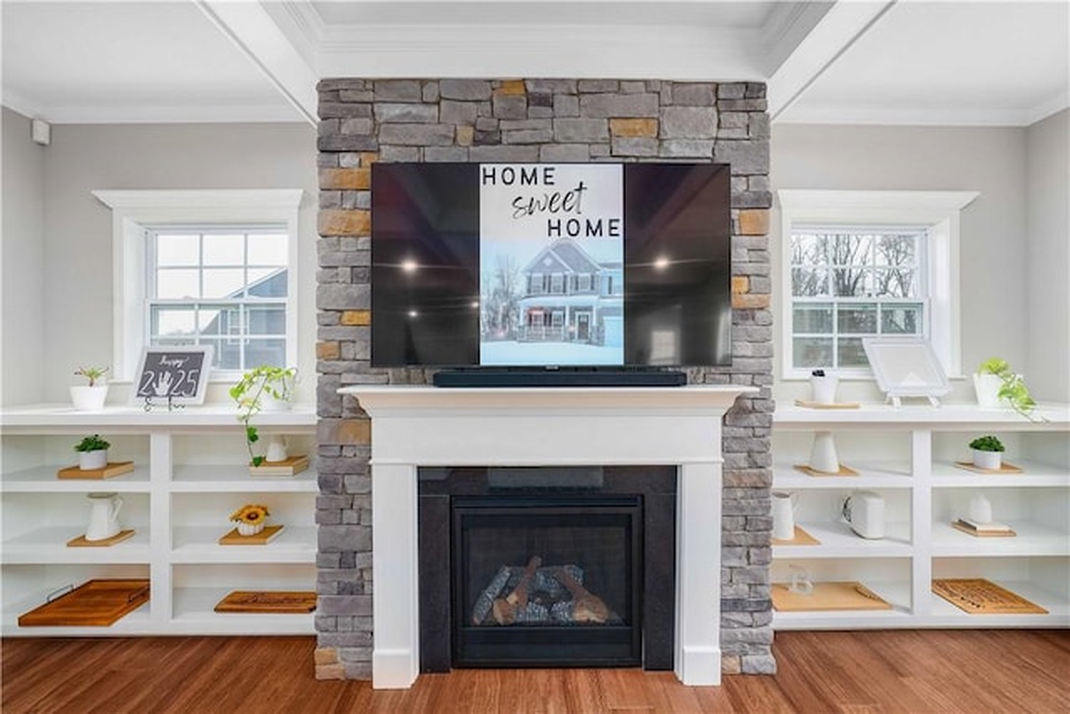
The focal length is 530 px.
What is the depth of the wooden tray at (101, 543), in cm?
253.1
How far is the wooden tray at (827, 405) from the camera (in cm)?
257.8
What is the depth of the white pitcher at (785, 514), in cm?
252.1
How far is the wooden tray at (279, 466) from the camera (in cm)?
251.0
